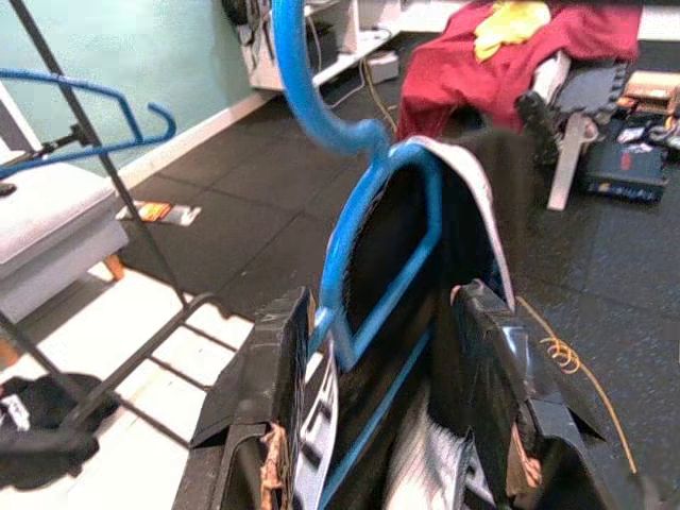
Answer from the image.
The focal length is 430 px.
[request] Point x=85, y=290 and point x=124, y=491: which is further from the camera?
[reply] Point x=85, y=290 sits farther back.
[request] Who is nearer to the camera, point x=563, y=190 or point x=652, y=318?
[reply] Point x=652, y=318, it seems.
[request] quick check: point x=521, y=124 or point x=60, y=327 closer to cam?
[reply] I'd say point x=521, y=124.
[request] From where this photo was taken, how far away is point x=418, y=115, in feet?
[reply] Depth: 4 ft.
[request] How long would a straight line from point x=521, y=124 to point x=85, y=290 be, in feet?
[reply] Roughly 4 ft in a straight line.
